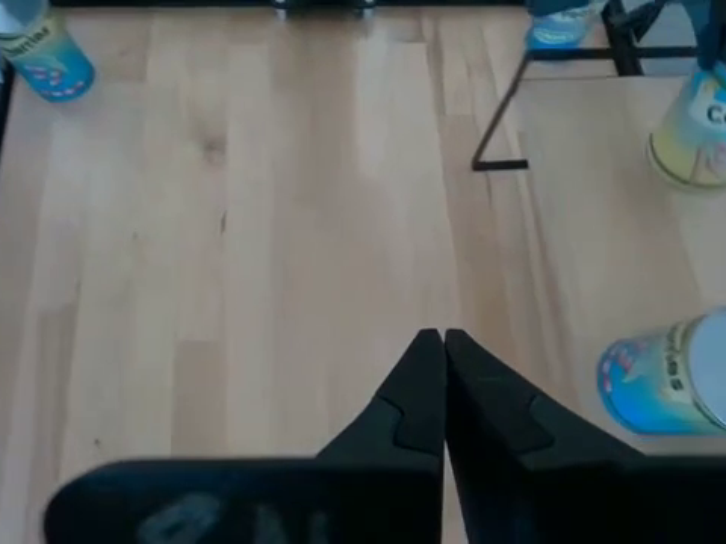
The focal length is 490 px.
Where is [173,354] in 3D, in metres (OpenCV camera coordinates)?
(-0.181, 0.079, 0.475)

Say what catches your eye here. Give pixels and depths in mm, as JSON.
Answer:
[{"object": "shelf", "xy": [616, 213], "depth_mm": 371}]

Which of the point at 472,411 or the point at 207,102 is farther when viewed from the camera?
the point at 207,102

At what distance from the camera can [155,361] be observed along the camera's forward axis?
18.61 inches

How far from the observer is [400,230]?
1.715 feet

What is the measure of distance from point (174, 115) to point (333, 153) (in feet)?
0.60

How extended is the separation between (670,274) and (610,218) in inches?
2.40

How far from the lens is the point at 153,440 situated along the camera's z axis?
17.76 inches

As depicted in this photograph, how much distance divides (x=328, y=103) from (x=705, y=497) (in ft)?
1.90

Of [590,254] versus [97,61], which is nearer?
[590,254]

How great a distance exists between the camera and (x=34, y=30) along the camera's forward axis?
475 mm

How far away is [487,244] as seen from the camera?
1.709 feet

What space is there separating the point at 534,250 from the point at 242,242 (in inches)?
12.22

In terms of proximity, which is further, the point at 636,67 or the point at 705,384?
the point at 636,67

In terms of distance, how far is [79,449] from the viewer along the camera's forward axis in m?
0.45

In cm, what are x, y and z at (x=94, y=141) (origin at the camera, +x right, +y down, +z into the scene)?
(-29.2, -14.2, 54.3)

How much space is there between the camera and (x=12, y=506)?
0.43 metres

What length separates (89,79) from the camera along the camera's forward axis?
55.8 centimetres
